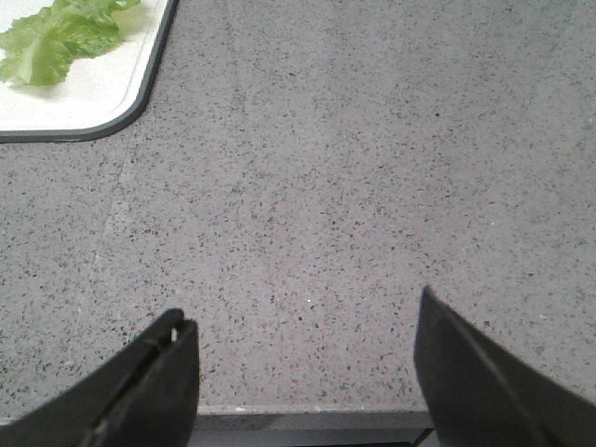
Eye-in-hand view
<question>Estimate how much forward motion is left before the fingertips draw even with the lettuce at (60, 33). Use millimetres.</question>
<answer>336</answer>
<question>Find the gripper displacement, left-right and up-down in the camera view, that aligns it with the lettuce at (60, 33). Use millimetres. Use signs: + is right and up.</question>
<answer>-211, +76</answer>
